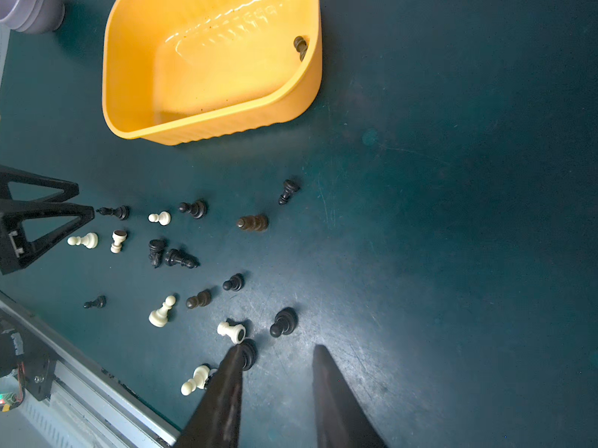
### What is the depth gap between the gripper fingertips and the dark pawn at (285, 319), along the approach direction only? Measure in centimeters. No need to be exact. Return JSON.
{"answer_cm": 11}

### how much further does the gripper need to advance to be level with the small brown pawn at (248, 223)
Measure in centimeters. No need to be exact. Return JSON.
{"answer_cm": 15}

### For the cream-white pawn at (196, 383), give the up-or-down offset from the gripper's boresight in the wrist image. Measure in centimeters. No need to be exact. Return JSON. Positive means down.
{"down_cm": 18}

### Which way is the small brown pawn at (248, 223) from the gripper, left or right? Return JSON.
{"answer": "left"}

